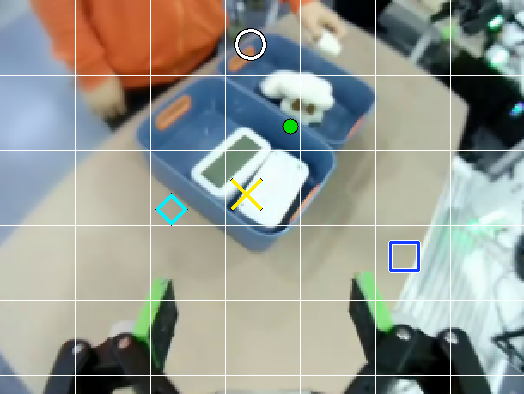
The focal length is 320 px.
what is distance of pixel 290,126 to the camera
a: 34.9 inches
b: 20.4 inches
b
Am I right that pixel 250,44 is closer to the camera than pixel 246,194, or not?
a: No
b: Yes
a
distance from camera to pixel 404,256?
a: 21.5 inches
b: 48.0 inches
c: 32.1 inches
a
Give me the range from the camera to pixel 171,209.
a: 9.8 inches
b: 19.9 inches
b
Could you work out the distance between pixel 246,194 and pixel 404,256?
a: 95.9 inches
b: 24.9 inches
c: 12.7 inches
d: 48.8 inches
c
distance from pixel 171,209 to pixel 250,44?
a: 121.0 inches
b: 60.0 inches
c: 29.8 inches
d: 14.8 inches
d
